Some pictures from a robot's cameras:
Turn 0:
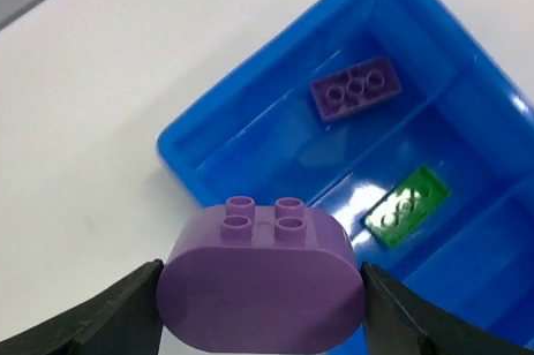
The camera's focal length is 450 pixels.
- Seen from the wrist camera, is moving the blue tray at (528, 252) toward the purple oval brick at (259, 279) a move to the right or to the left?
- Left
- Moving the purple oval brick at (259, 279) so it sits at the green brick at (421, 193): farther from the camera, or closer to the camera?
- Farther
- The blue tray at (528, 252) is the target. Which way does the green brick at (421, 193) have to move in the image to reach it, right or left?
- Right
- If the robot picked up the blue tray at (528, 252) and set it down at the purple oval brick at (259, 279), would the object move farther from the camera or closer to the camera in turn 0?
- Closer
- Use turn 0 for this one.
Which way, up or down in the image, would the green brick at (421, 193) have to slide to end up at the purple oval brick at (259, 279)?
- Down
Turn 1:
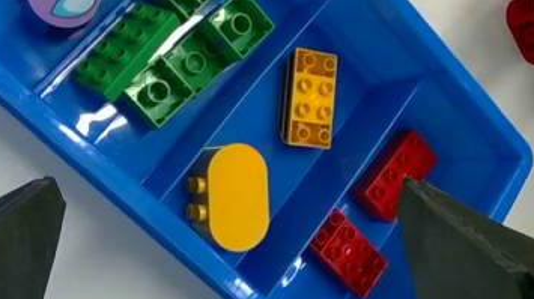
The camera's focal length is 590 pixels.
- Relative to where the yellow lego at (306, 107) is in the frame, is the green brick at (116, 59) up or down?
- Up
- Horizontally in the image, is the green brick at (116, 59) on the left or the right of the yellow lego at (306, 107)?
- Left
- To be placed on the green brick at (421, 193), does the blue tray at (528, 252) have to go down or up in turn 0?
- Up
